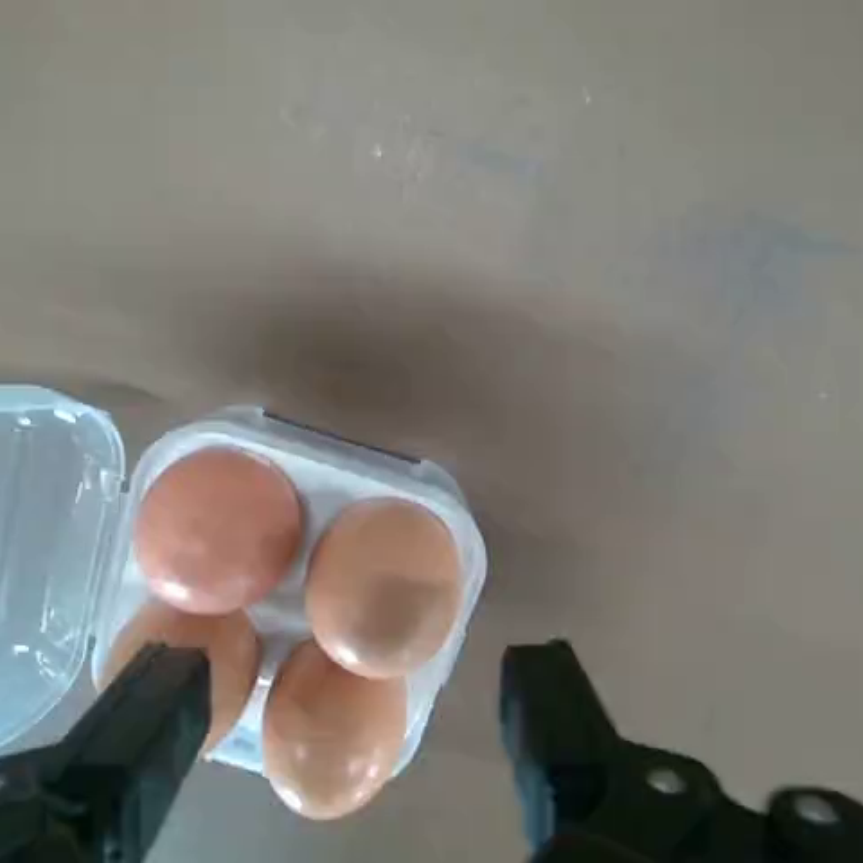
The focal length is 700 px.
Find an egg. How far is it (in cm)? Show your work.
Pixel: (333, 723)
Edge pixels: (265, 710), (394, 766)
Size in pixels = sqrt((394 - 265)^2 + (766 - 710)^2) = 141 px
True size: about 4.0 cm
Depth = focal length * true size / size in pixels = 700 * 4.0 / 141 = 19.9 cm
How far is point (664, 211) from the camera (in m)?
0.204
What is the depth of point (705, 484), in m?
0.226
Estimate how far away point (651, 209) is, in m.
0.203
